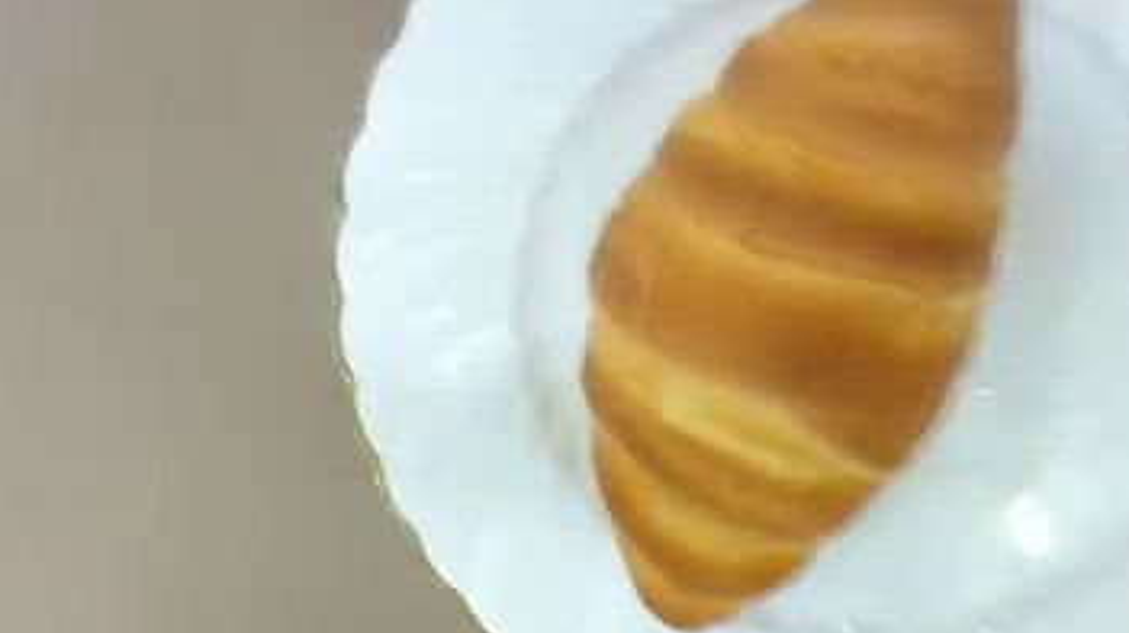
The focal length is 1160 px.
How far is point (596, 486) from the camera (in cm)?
24.7
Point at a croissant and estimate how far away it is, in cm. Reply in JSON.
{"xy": [792, 261], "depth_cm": 18.4}
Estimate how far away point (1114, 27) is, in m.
0.182
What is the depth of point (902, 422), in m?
0.193
